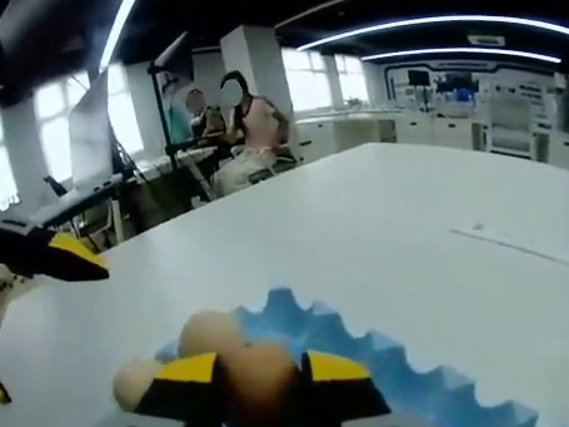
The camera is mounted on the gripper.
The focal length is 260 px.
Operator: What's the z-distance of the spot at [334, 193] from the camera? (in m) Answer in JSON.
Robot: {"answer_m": 0.48}
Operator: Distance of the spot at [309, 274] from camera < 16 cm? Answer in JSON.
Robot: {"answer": false}
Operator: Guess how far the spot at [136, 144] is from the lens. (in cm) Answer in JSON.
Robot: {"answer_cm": 372}
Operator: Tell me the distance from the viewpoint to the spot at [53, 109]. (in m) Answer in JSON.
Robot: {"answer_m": 2.65}
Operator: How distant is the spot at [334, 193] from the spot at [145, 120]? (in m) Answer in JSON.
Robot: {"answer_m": 4.34}
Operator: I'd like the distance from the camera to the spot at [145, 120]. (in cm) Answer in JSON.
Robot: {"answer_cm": 376}
